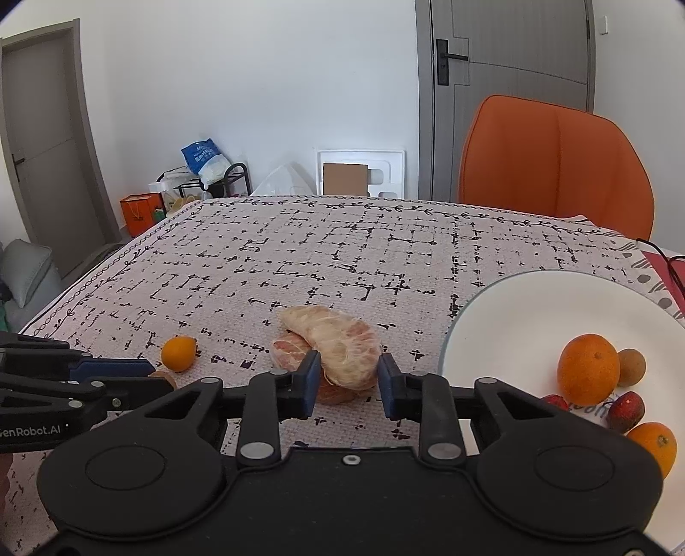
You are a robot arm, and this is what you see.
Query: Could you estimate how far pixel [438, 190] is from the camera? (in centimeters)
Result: The camera is 155.4 cm from pixel [438, 190].
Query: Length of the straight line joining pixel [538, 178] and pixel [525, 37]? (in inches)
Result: About 42.9 in apart.
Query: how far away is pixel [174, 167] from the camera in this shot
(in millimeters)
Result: Roughly 1881 mm.
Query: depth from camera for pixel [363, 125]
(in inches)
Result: Close to 58.1 in.
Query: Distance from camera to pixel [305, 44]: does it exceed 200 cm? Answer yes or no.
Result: no
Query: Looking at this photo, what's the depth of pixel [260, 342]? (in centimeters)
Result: Pixel [260, 342] sits about 21.7 cm away.
